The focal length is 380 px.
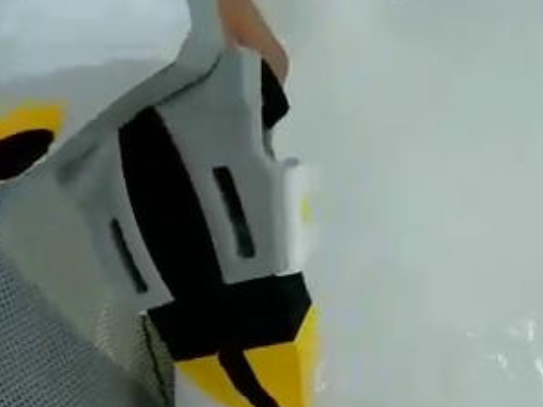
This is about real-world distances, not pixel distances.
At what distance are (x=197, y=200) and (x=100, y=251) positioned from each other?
4.4cm

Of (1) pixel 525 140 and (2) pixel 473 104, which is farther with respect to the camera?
(2) pixel 473 104

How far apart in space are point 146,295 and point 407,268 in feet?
0.657

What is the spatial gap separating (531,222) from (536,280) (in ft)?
0.207

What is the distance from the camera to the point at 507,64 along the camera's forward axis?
48.3 cm

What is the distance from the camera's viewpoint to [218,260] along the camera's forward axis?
0.420ft

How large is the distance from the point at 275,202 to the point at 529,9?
96.8 centimetres

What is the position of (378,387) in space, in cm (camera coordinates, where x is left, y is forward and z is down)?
(-6.3, 21.5, 11.6)

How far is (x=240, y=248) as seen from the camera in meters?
0.123

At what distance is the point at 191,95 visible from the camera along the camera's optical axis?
106 millimetres

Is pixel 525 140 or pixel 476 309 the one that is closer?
pixel 476 309

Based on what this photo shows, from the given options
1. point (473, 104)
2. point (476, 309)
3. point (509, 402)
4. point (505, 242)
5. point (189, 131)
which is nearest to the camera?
point (189, 131)

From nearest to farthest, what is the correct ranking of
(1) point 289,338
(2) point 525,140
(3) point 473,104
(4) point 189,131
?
1. (4) point 189,131
2. (1) point 289,338
3. (2) point 525,140
4. (3) point 473,104

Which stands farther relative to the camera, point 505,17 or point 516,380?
point 505,17

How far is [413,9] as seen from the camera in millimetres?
642

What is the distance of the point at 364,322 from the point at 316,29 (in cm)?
49.3

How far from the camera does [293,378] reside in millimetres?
138

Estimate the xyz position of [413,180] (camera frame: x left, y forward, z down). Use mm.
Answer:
(-127, 331, -22)

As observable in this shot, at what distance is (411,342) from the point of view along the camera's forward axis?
0.758 ft

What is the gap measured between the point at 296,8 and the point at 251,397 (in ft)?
2.250

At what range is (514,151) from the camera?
0.346 metres

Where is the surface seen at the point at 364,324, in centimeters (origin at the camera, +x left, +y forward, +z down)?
(-6.1, 24.6, 8.2)

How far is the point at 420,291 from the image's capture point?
0.255 m
